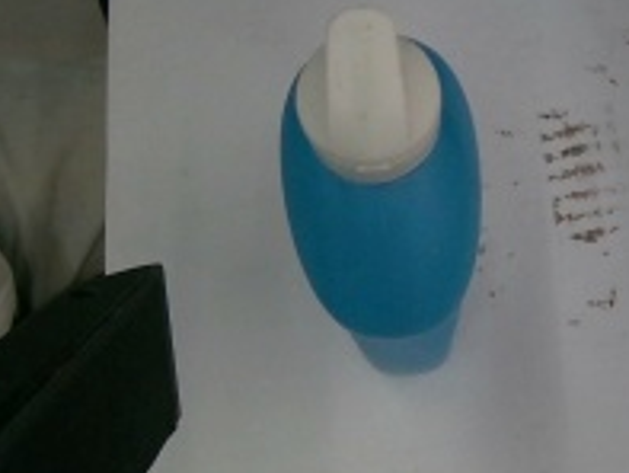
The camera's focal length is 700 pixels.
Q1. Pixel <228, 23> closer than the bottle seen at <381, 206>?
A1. No

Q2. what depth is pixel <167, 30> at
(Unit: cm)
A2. 39.5 cm

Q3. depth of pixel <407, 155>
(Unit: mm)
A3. 156 mm

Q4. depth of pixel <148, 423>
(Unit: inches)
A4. 3.5 in

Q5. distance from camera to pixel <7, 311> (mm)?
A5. 509 mm

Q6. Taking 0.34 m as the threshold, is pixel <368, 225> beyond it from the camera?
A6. No

